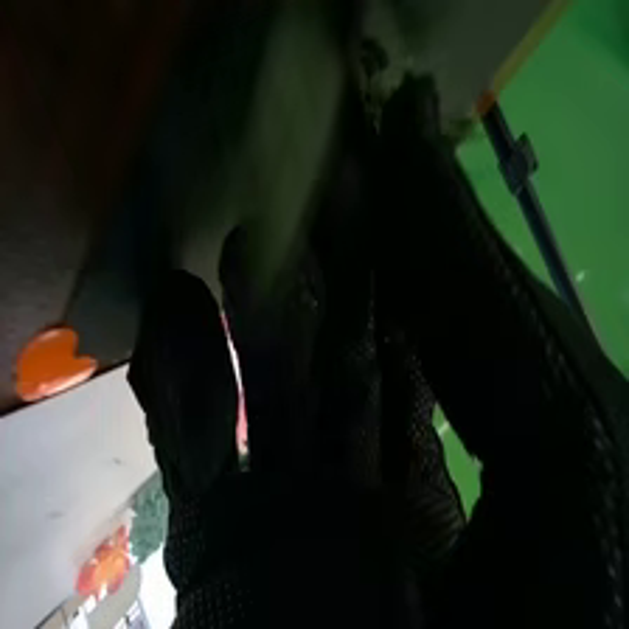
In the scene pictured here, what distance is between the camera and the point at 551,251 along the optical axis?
1.304ft

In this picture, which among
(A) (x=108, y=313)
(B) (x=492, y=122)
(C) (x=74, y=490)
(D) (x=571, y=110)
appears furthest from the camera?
(D) (x=571, y=110)

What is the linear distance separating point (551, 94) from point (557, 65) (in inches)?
2.08

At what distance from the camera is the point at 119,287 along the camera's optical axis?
0.091 metres

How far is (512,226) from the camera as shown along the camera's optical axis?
3.700 ft

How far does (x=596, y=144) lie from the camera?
1040mm

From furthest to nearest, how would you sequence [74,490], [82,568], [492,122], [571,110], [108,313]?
1. [571,110]
2. [492,122]
3. [82,568]
4. [74,490]
5. [108,313]

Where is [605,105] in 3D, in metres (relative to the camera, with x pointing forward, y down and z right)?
(1.028, -0.380, 0.940)

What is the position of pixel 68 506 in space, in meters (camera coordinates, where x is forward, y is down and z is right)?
(0.186, 0.065, -0.147)

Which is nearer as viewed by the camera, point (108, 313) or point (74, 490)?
point (108, 313)

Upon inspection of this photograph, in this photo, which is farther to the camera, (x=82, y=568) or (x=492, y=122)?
(x=492, y=122)

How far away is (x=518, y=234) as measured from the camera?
112.1cm

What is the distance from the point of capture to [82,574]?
0.278 meters

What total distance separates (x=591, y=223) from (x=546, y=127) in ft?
0.761

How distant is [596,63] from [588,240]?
32.4 cm

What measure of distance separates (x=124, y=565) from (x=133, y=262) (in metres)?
0.287

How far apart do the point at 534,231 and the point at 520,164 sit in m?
0.053

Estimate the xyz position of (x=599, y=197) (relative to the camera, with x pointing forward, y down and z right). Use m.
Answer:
(1.045, -0.213, 0.938)

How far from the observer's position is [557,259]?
0.395 meters

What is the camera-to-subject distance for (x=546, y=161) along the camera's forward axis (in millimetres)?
1092

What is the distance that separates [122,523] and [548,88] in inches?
53.95

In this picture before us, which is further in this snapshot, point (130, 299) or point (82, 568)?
point (82, 568)

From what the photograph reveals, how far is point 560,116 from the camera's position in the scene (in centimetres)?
107.3
